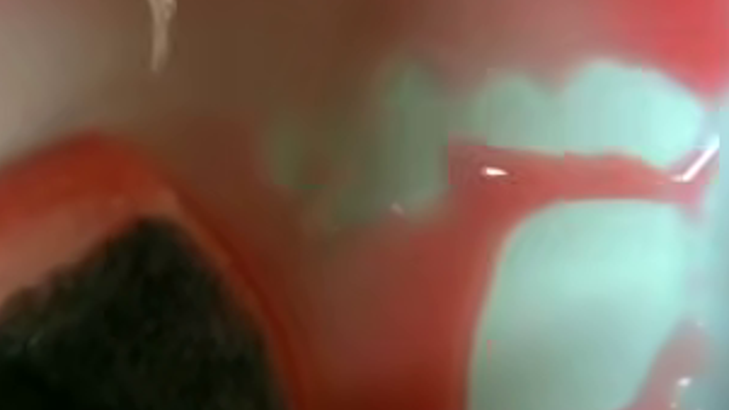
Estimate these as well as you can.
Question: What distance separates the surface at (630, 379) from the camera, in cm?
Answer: 10.1

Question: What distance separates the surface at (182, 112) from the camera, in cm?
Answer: 8.2

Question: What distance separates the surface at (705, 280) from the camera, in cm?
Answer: 9.8

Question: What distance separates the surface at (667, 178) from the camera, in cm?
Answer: 9.3

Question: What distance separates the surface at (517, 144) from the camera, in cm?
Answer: 8.9

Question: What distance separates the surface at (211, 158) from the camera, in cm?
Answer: 8.4

